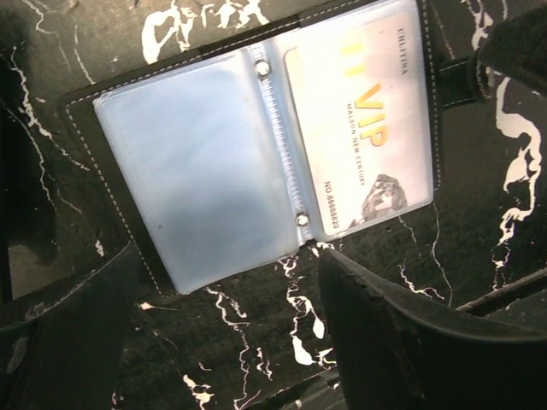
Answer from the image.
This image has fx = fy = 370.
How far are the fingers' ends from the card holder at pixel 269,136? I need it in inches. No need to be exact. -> 2 inches
